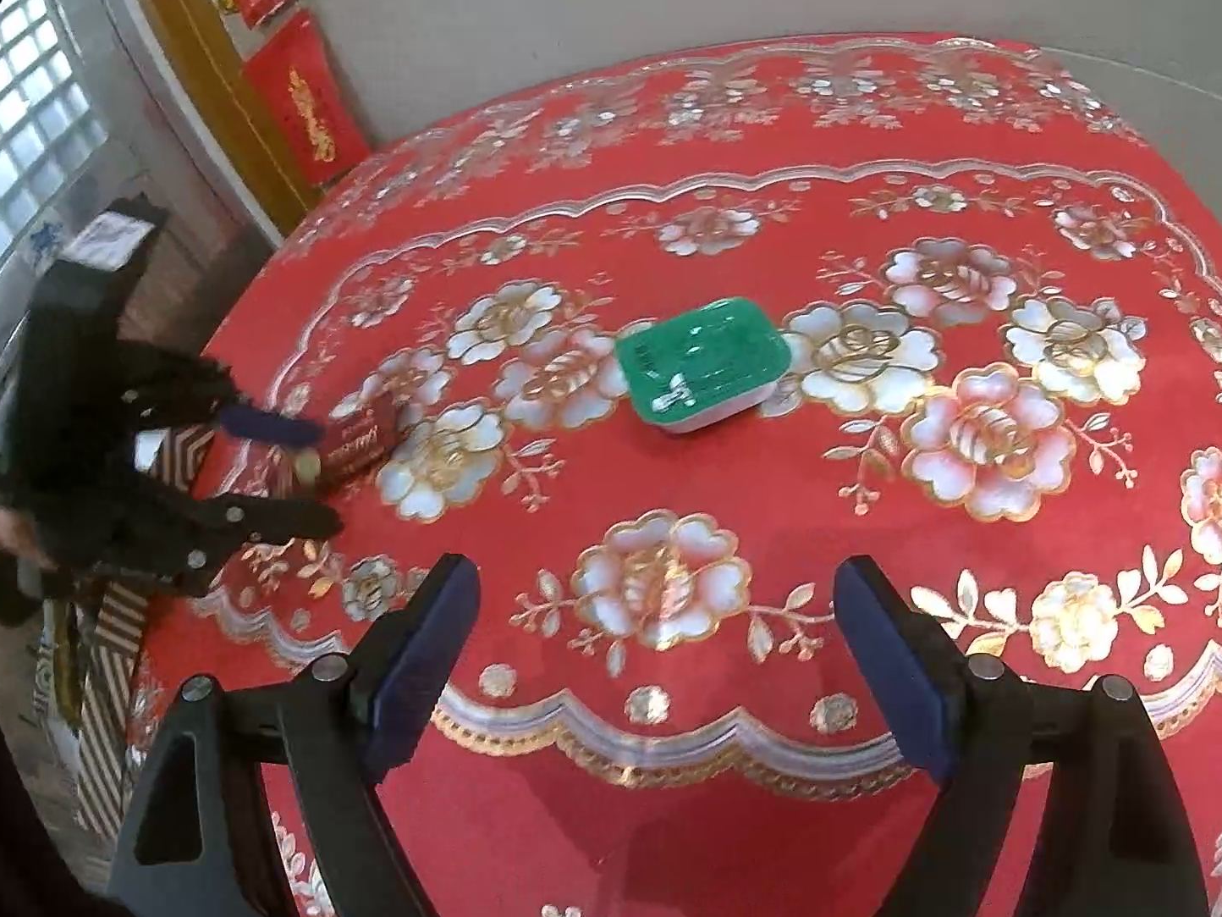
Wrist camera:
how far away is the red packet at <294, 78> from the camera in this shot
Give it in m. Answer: 0.480 meters
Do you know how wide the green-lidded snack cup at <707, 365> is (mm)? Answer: 53 millimeters
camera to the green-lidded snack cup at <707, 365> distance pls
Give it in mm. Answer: 166 millimeters
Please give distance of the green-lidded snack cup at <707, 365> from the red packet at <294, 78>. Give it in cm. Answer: 76.4 centimeters
